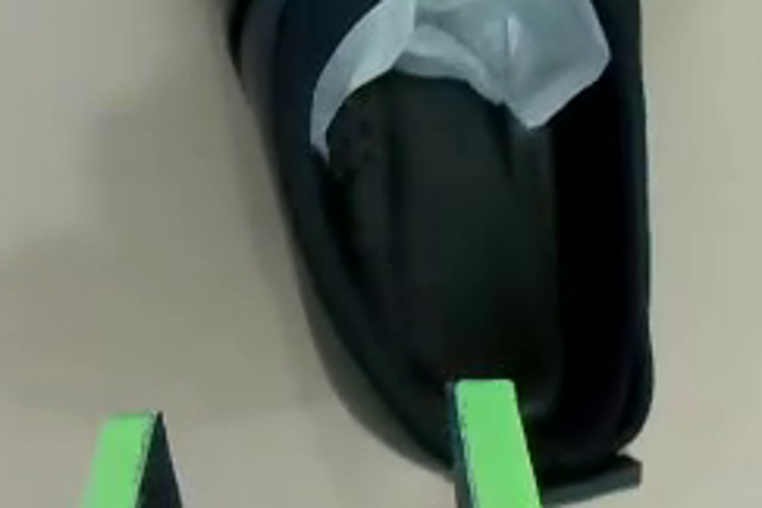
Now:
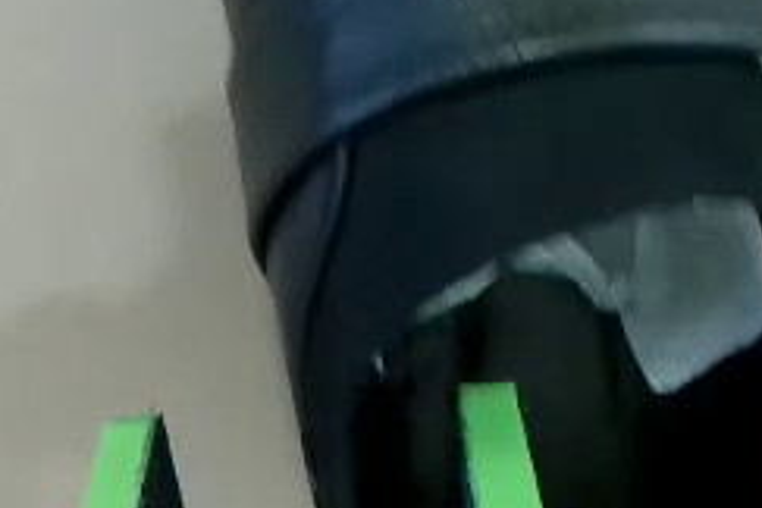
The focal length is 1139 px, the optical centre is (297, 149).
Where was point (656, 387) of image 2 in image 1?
[532, 125]
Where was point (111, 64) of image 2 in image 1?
out of view
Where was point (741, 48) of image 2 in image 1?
out of view
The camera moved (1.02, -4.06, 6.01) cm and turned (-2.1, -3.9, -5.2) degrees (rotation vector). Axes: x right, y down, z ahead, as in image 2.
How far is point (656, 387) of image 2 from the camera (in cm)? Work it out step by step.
Match in image 1: (532, 125)
Lens distortion: too large to triangulate
Estimated depth ≈ 15.1 cm
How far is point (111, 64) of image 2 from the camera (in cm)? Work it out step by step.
Match in image 1: out of view, so can't triangulate
Estimated depth ≈ 20.6 cm
